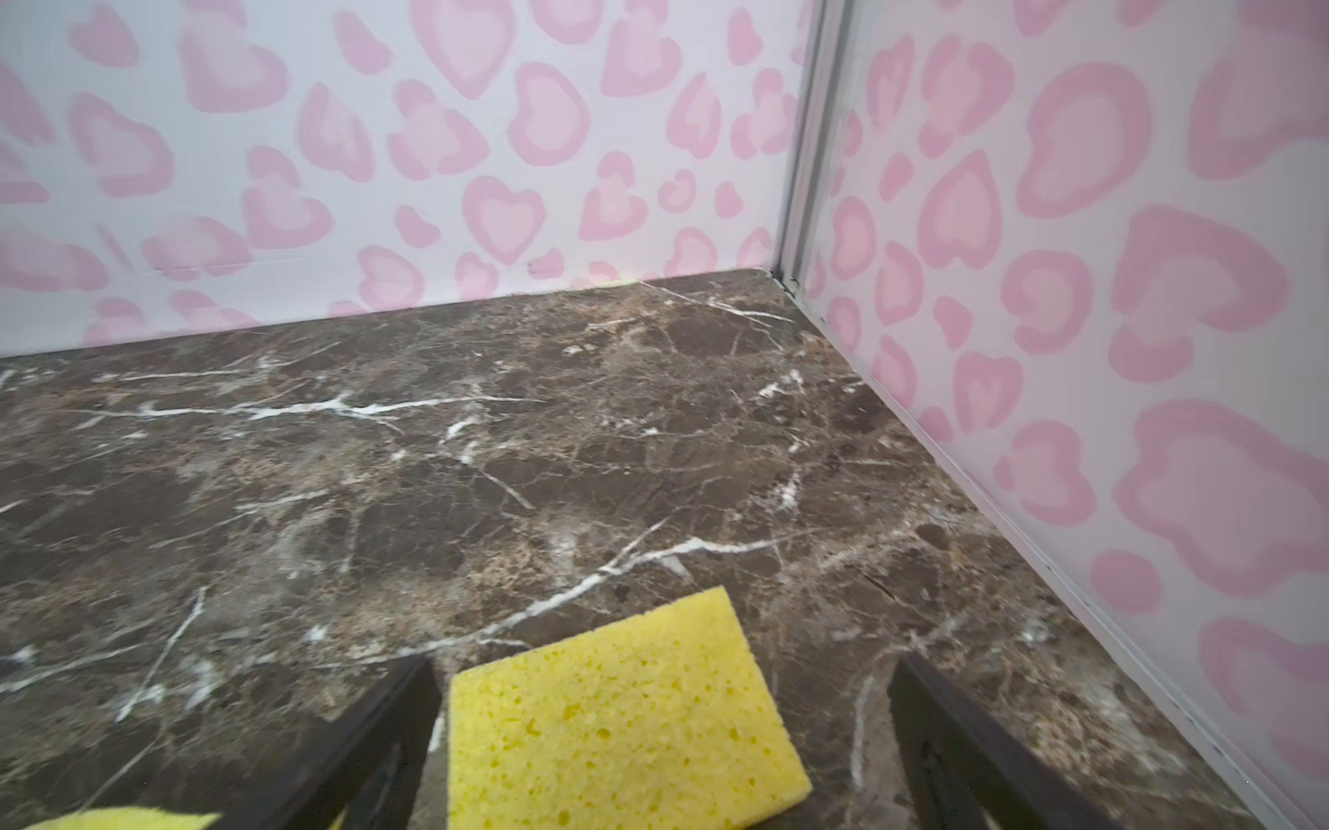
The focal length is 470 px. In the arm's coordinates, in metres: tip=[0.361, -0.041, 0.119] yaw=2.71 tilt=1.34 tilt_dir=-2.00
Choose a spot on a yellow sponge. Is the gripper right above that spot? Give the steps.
Yellow sponge: pixel (616, 730)
Going straight down, the gripper lands at: (667, 819)
Error right in the image ~ -0.019 m
Error up in the image ~ 0.025 m
Image right, in the arm's axes = (cos(yaw), sin(yaw)) = (cos(2.71), sin(2.71)) = (-0.908, 0.418)
Image up, in the arm's axes = (-sin(yaw), cos(yaw)) = (-0.418, -0.908)
Move = error right * image right + error up * image up = -0.019 * (-0.908, 0.418) + 0.025 * (-0.418, -0.908) = (0.007, -0.031) m
Goal = tip + move = (0.361, -0.041) + (0.007, -0.031) = (0.368, -0.072) m
Length of the move = sqrt(0.007**2 + (-0.031)**2) = 0.032 m
Lined up (within 0.02 m)? 0.032 >= 0.02, so no
